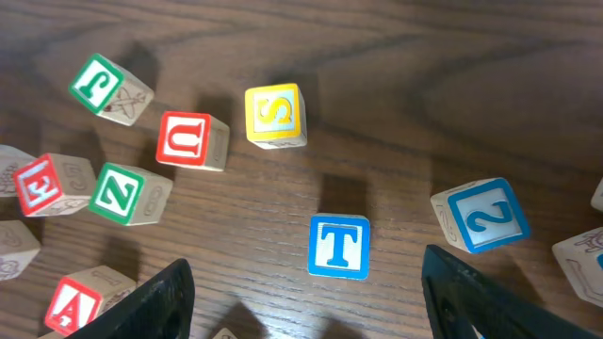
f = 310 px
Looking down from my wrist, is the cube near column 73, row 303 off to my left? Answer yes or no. Yes.
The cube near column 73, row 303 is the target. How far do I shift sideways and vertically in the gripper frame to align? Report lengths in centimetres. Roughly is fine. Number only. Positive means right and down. [-13, 7]
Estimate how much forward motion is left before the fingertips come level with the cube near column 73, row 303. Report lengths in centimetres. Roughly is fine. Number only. 5
